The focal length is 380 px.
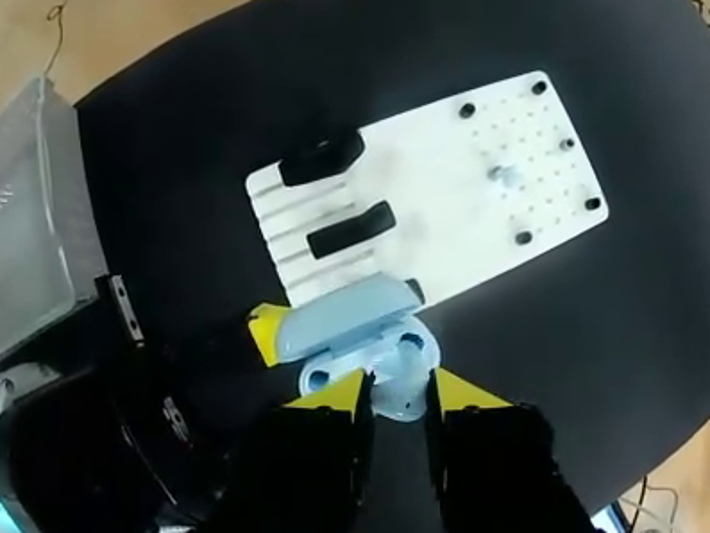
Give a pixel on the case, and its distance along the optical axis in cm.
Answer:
[351,312], 11.3 cm

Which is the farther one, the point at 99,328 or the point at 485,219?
the point at 99,328

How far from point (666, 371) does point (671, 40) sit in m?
0.420

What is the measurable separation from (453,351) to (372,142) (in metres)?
0.188

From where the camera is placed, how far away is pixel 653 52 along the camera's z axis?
291mm

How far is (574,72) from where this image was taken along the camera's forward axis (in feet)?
0.975

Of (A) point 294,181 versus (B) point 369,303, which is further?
(A) point 294,181

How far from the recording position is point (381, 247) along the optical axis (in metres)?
0.302

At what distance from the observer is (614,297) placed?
300 millimetres

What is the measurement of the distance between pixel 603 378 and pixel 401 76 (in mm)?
349

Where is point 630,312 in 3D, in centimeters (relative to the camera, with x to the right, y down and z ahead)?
(26.7, 5.1, 30.0)

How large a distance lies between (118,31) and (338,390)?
1.685 meters

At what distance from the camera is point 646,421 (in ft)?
0.984

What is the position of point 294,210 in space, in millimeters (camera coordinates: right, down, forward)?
(-50, -45, 303)

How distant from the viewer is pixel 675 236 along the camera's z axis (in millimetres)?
295

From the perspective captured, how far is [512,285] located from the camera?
0.995 ft

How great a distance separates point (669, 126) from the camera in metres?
0.293

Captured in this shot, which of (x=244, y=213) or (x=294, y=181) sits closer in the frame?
(x=294, y=181)
